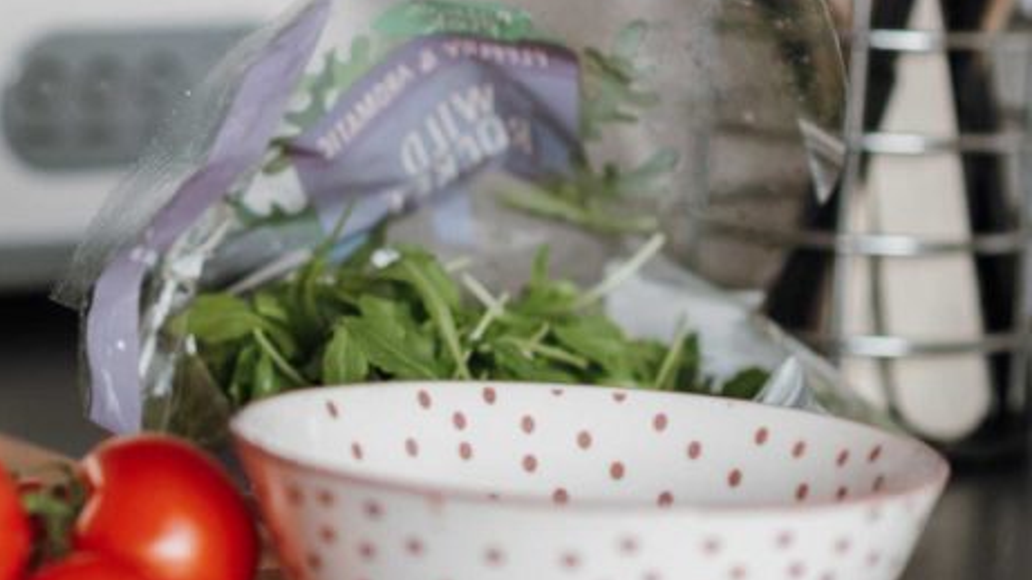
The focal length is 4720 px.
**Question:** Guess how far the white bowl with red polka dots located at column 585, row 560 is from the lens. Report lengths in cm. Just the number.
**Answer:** 102.4

